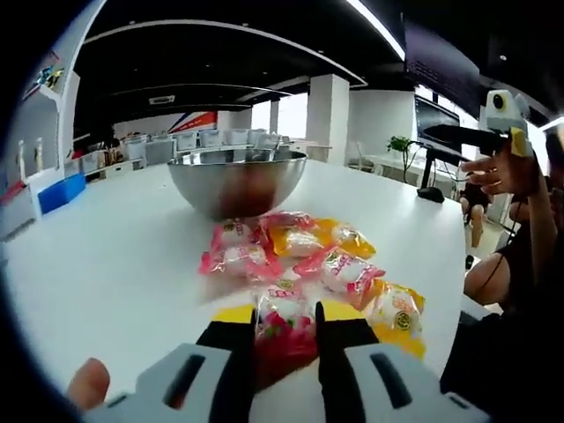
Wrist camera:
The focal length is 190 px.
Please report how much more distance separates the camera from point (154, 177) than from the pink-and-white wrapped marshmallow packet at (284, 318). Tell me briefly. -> That's about 44.0 cm.
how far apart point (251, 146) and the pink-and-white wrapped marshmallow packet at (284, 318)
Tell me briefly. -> Roughly 268.8 cm.
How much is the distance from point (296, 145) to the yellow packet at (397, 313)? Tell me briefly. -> About 318.9 cm apart.
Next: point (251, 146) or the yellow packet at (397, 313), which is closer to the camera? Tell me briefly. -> The yellow packet at (397, 313) is closer.
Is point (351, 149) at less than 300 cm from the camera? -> no
